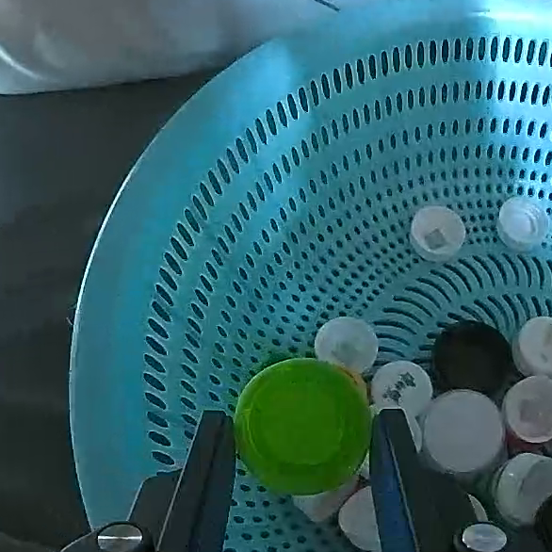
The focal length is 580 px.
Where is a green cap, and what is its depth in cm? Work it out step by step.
Pixel: (301, 418)
Edges: (302, 358), (302, 495)
Size in pixels = 495 - 358 = 137 px
Real size: about 2.9 cm
Distance from the camera = focal length * real size / size in pixels = 580 * 2.9 / 137 = 12.3 cm
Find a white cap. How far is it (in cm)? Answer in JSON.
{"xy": [463, 422], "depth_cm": 24.2}
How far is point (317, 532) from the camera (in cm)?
23.5
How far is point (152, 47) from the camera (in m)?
0.399
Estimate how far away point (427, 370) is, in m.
0.275
